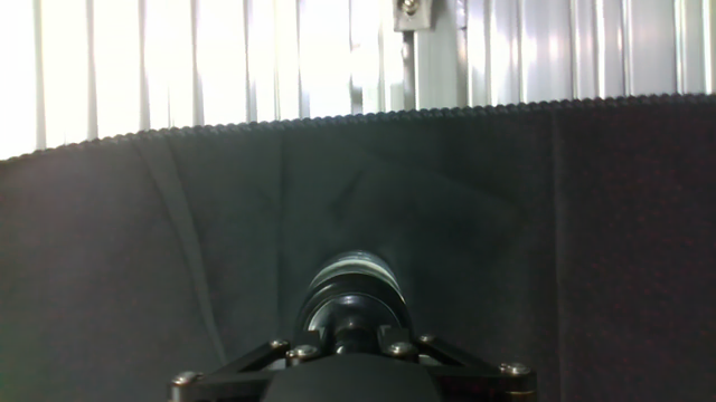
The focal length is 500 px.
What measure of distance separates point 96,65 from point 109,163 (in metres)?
0.08

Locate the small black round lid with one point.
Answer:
(355,307)

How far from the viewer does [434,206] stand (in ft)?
1.24

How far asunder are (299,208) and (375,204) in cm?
5.8

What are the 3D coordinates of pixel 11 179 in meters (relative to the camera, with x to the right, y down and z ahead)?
(-0.270, -0.014, 0.392)

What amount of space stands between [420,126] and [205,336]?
0.23m

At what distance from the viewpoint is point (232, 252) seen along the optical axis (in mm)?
384

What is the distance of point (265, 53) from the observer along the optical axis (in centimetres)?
38.9

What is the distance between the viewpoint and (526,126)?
1.241 feet

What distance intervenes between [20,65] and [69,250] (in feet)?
0.49

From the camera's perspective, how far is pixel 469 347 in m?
0.38

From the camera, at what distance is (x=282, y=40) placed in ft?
1.27

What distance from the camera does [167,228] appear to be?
0.39m

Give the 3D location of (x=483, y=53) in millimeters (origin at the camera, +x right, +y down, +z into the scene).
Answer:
(92, -109, 382)

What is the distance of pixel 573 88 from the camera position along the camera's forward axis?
0.38 m
